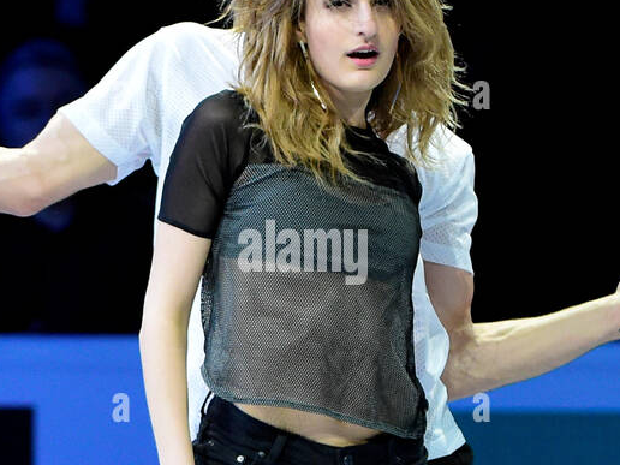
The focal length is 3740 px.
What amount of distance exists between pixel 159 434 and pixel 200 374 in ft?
1.56

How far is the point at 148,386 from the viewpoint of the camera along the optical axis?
528cm

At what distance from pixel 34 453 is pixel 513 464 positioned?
1.03 metres

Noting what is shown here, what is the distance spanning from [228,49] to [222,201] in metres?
0.90

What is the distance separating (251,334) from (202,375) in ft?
0.86

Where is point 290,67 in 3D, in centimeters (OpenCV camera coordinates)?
(-3, -24, 541)

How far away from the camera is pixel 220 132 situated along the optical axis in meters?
5.37

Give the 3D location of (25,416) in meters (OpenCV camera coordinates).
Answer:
(-0.61, 0.39, 8.02)

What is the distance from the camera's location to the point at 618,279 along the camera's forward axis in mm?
9900

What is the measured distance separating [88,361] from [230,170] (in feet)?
9.02

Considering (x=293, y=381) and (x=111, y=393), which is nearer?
(x=293, y=381)

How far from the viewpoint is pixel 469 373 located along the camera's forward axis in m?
6.38

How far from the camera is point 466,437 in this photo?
26.4 feet

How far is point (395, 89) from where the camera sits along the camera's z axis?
5.62 meters

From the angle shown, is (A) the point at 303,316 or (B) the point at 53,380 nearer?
(A) the point at 303,316

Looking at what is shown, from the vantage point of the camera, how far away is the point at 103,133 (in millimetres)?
6180

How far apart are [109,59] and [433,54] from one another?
4386 mm

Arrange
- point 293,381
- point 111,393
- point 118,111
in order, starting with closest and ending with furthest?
1. point 293,381
2. point 118,111
3. point 111,393

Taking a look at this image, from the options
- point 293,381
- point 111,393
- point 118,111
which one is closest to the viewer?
point 293,381

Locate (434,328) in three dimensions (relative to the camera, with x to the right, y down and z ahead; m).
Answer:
(0.21, 0.16, 6.21)

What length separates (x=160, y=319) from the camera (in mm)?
5256

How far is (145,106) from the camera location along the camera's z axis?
243 inches
